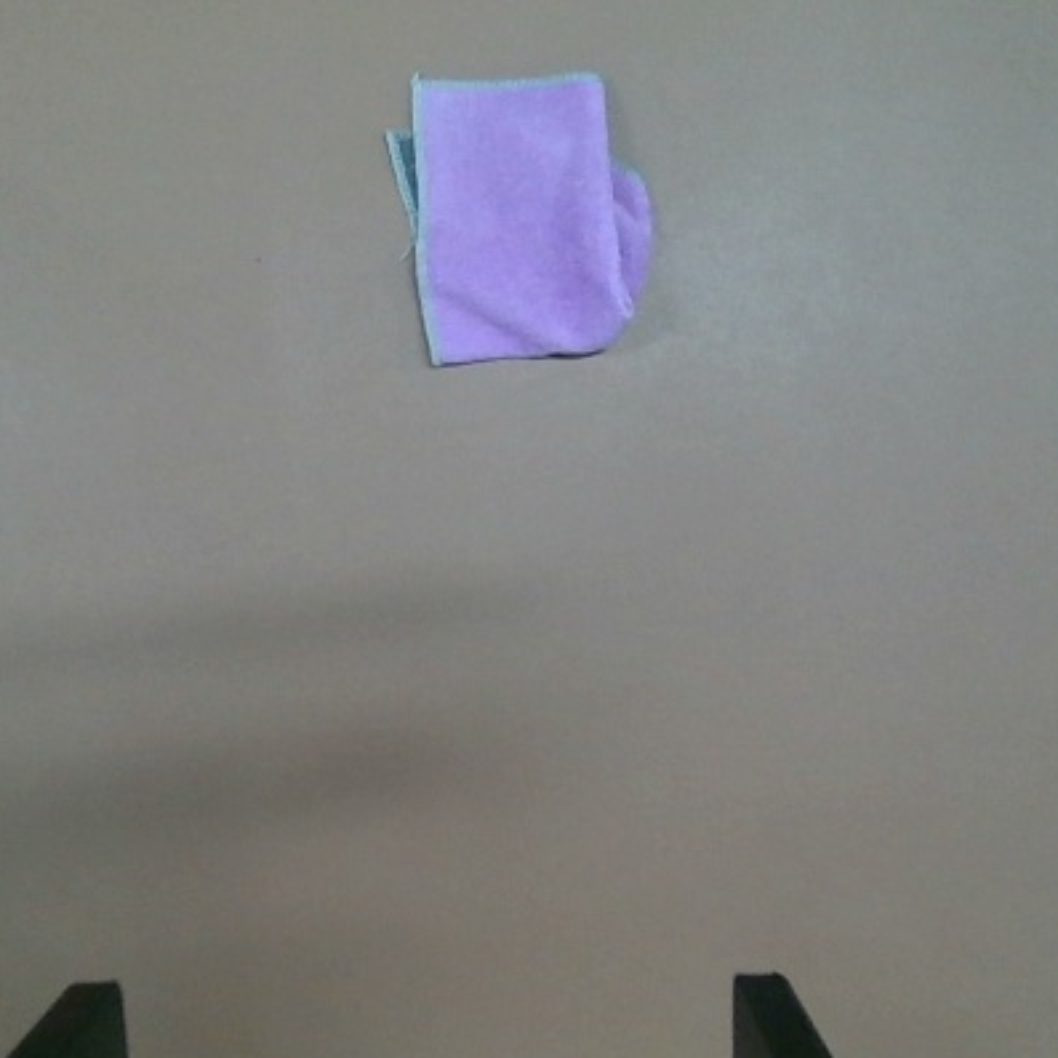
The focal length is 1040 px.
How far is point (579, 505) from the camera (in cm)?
61.2
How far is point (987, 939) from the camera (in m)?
0.655
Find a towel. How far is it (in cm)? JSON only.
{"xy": [529, 219], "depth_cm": 58.3}
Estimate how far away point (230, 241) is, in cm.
59.1
